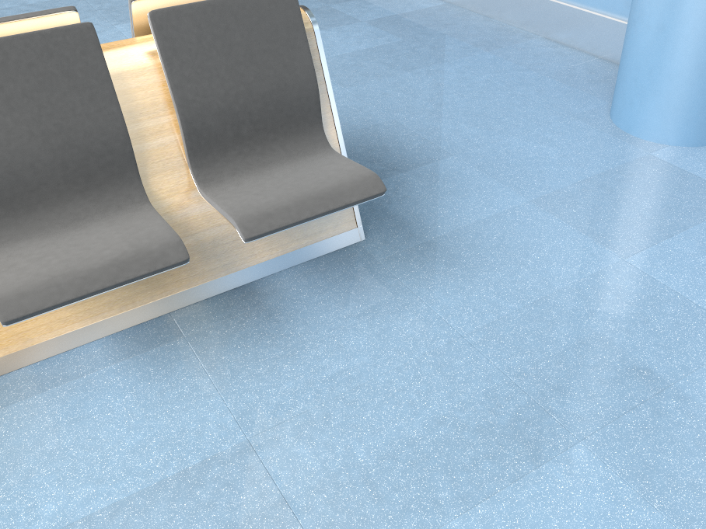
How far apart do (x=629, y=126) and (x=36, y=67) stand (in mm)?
2578

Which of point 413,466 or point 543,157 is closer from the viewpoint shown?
point 413,466

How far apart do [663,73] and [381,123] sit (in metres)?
1.32

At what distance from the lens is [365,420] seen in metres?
1.91

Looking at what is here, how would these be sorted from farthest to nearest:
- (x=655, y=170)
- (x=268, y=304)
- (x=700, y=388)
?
1. (x=655, y=170)
2. (x=268, y=304)
3. (x=700, y=388)

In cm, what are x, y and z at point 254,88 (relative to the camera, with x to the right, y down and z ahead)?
(-32, -57, 224)

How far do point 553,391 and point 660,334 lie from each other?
0.45 meters

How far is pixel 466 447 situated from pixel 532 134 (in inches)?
76.2

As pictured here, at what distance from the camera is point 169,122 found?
7.22 feet

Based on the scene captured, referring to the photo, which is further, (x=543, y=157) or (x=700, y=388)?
(x=543, y=157)

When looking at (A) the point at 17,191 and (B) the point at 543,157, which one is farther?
(B) the point at 543,157

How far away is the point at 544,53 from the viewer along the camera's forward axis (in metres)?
4.19

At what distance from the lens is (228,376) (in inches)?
81.3

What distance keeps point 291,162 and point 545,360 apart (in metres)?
1.04

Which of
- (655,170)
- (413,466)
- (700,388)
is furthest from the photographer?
(655,170)

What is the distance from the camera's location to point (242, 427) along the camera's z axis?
1.91 meters

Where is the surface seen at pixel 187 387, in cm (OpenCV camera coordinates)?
(-48, 36, 204)

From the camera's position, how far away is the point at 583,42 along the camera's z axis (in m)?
4.18

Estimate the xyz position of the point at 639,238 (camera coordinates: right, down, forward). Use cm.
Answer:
(108, -10, 257)

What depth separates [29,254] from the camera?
6.34 feet

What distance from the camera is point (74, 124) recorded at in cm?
200

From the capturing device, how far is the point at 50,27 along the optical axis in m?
2.11

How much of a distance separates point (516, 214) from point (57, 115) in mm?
1695
